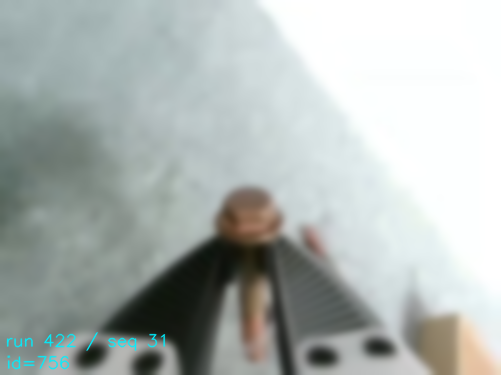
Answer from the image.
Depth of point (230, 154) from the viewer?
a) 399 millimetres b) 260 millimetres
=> b) 260 millimetres
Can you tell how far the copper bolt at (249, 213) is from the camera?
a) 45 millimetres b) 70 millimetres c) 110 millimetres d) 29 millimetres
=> c) 110 millimetres
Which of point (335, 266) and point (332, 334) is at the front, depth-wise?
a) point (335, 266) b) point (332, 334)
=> b) point (332, 334)
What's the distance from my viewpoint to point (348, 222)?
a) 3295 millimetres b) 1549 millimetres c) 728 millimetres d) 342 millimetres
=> d) 342 millimetres
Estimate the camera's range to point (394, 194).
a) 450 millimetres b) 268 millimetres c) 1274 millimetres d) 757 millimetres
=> a) 450 millimetres
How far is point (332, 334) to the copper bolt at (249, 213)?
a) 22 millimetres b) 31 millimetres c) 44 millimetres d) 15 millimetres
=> c) 44 millimetres
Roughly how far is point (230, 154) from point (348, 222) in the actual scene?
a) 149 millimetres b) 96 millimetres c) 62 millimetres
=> a) 149 millimetres
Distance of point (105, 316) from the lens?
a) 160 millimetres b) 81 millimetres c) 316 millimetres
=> a) 160 millimetres
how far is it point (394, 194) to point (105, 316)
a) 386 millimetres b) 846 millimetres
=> a) 386 millimetres
